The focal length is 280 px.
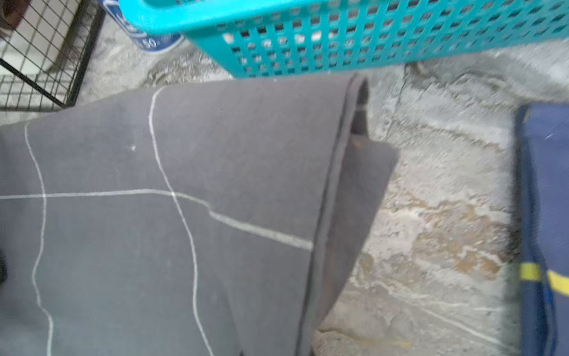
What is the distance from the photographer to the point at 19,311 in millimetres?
130

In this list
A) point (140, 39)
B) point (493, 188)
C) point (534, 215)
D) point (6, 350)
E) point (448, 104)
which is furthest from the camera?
point (140, 39)

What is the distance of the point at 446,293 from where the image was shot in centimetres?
17.5

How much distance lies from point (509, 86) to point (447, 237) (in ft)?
0.38

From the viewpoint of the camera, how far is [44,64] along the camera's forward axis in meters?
0.28

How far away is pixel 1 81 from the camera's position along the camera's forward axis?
0.33m

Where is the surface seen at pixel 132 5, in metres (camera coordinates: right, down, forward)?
(-0.082, -0.086, 0.151)

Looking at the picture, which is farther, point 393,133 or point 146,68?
point 146,68

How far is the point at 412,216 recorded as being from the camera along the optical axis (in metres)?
0.19

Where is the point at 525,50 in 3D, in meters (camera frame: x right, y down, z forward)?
(0.181, -0.089, 0.209)

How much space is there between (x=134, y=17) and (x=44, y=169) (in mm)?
87

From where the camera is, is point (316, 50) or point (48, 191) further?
point (316, 50)

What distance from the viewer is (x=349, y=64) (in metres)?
0.22

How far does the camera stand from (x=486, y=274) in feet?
0.57

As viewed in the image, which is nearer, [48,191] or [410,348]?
[48,191]

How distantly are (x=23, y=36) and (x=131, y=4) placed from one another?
0.633 feet

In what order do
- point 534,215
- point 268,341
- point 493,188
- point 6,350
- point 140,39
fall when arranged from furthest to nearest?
point 140,39 → point 493,188 → point 534,215 → point 6,350 → point 268,341

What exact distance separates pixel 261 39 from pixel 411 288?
0.18 m

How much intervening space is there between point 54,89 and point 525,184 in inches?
17.27

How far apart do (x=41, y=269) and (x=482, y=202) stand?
25.9cm

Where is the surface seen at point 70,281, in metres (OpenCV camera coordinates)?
(-0.102, 0.046, 0.129)

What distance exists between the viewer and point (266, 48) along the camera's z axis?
18.4 cm

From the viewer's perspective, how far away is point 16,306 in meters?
0.13
